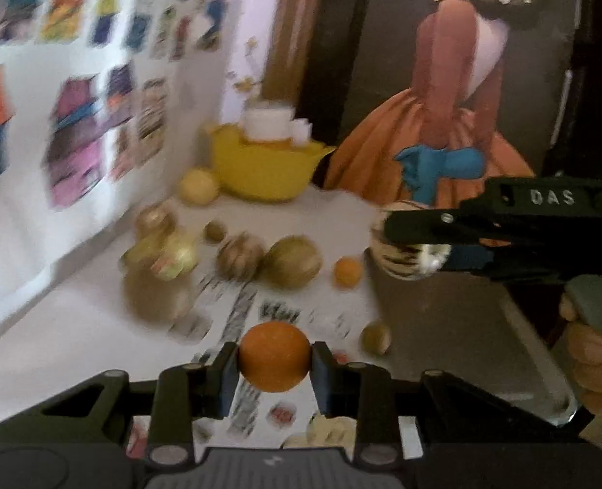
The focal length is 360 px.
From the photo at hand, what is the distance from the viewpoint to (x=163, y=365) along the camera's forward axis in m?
0.24

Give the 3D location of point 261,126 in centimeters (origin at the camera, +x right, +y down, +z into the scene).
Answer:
(-6.0, -18.6, 53.9)

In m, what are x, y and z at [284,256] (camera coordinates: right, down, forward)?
(-0.016, 0.012, 0.345)

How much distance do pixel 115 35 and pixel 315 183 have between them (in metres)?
0.74

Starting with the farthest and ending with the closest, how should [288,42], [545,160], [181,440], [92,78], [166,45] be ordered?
[545,160] → [288,42] → [166,45] → [92,78] → [181,440]

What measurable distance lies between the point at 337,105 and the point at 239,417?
81.0cm

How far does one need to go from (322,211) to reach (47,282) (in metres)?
0.44

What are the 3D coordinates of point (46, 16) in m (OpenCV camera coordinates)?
(-0.171, -0.164, 0.163)

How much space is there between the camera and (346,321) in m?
0.35

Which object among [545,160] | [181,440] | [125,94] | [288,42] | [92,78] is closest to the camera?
[181,440]

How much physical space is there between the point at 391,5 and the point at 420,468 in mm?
960

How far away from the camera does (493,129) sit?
832mm

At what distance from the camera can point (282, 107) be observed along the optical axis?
0.54 m

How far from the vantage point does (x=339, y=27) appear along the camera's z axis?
0.78 m

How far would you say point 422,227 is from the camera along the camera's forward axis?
182 mm

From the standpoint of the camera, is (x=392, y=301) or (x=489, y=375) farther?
(x=392, y=301)

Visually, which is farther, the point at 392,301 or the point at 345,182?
the point at 345,182

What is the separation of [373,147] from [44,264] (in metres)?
0.82

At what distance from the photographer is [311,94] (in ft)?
2.81

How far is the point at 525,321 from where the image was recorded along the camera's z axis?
1.229 feet

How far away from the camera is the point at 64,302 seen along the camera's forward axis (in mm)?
259

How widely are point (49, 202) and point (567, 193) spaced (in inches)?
13.50

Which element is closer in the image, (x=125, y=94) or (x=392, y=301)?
(x=125, y=94)
